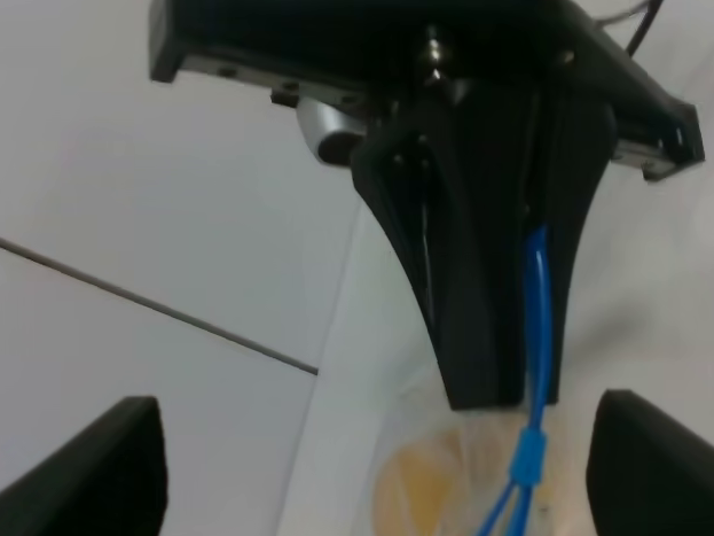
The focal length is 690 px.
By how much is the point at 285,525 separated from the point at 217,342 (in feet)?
0.478

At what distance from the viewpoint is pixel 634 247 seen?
0.350 m

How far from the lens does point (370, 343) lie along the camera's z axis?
517 millimetres

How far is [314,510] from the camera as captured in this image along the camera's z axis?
491 mm

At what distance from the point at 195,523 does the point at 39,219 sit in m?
0.252

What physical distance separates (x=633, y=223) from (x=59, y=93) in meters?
0.399

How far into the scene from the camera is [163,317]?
1.739 ft

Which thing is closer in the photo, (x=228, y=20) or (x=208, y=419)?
(x=228, y=20)

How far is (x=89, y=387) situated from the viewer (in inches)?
20.09

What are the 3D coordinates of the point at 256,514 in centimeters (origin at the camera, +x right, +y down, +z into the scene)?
(-8.0, 19.4, 55.4)

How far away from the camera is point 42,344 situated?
0.499 metres

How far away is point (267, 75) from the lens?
5.76 inches

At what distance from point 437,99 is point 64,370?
436mm

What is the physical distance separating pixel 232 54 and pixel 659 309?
25.2cm

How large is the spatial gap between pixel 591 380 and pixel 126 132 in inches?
14.75

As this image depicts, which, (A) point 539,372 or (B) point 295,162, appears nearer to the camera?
(A) point 539,372

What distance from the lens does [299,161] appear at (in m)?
0.582

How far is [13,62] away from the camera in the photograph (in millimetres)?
494

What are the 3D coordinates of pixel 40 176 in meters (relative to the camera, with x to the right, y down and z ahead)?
(-0.225, -0.065, 0.499)

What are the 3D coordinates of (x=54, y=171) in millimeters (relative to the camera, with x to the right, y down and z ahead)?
(-217, -69, 503)

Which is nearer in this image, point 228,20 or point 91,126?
point 228,20
